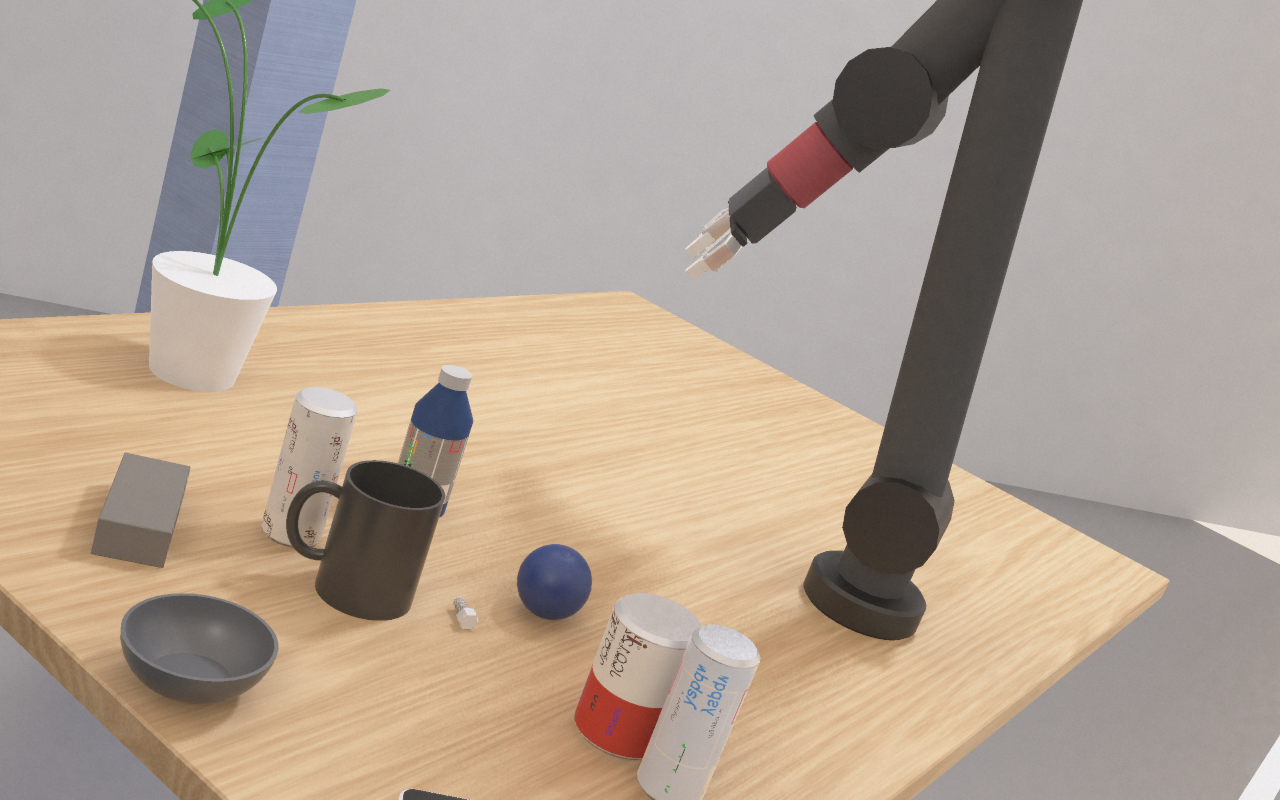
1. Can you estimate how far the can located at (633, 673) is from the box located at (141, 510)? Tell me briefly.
approx 41.7 cm
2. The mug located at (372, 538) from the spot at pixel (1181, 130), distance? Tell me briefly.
About 390.2 cm, straight-line.
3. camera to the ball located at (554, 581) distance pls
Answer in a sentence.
Its depth is about 118.8 cm.
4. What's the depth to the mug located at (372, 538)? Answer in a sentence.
The camera is 110.1 cm from the mug located at (372, 538).
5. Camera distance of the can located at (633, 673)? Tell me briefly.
Close to 103.6 cm.
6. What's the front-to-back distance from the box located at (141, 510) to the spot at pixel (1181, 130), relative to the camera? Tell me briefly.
Roughly 325.3 cm farther from the camera.
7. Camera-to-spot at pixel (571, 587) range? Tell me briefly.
119.2 cm, roughly.
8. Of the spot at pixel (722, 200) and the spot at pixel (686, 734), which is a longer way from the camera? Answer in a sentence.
That's the spot at pixel (722, 200).
